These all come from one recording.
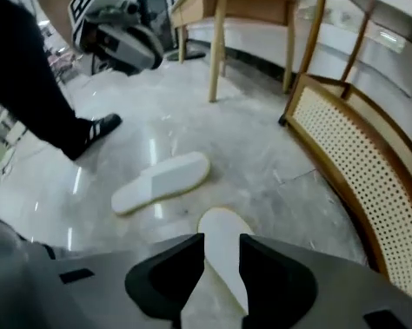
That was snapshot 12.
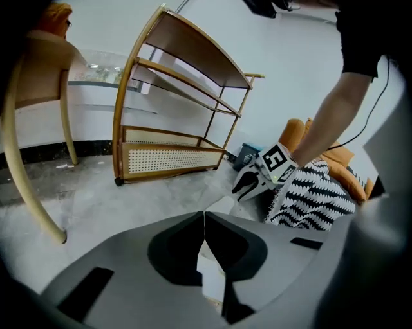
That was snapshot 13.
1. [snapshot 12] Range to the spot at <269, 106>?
0.485 metres
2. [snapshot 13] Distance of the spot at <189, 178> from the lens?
0.573 metres
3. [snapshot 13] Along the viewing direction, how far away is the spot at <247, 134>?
1.107 metres
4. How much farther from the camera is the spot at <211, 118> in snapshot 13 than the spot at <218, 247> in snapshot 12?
0.576 metres
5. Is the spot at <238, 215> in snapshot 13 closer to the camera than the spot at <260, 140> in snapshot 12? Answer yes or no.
No
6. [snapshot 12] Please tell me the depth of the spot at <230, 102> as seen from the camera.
0.513 metres
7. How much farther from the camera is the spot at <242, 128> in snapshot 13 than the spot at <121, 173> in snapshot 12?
0.789 metres
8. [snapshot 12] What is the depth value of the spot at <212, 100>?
0.519 metres
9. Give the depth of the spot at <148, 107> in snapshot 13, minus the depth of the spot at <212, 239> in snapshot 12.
0.248 metres
